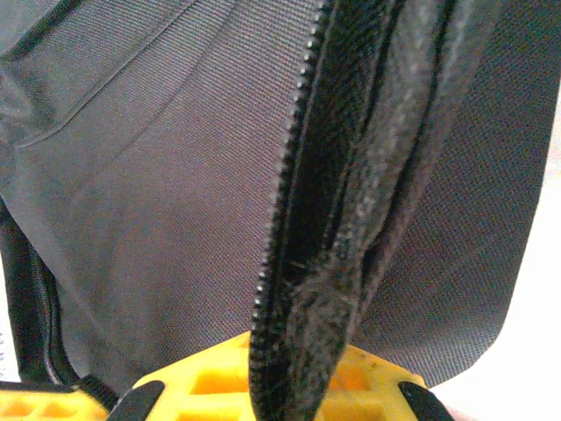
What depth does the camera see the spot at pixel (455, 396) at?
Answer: 17.1 centimetres.
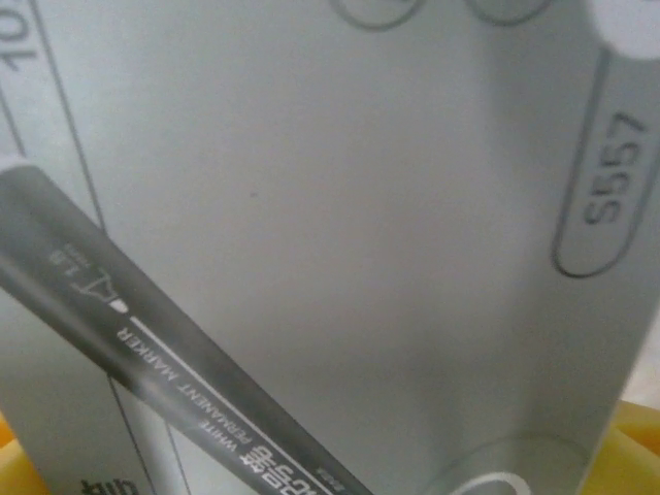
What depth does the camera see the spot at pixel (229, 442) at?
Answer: 6.1 centimetres.
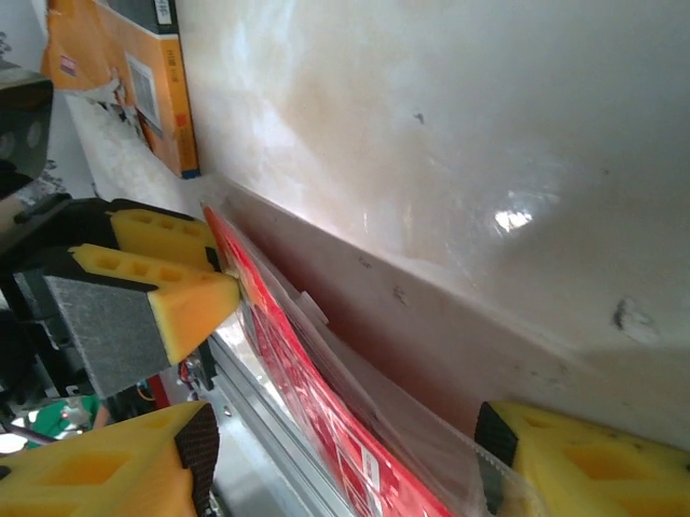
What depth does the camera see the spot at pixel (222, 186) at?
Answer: 19.0 centimetres.
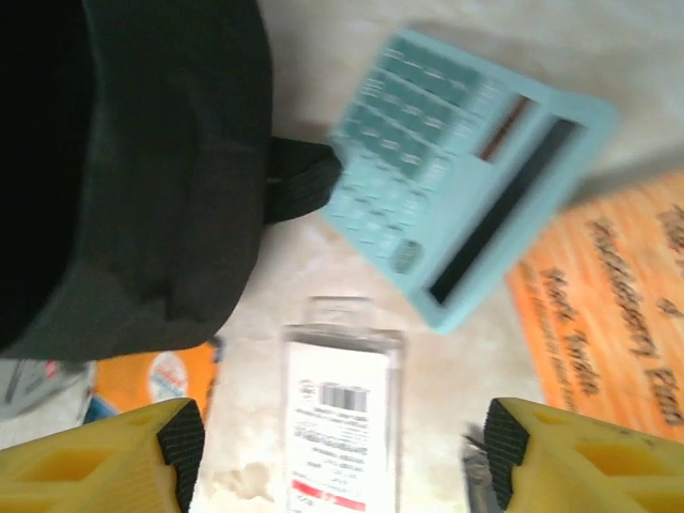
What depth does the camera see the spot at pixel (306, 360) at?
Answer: 27.5 centimetres.
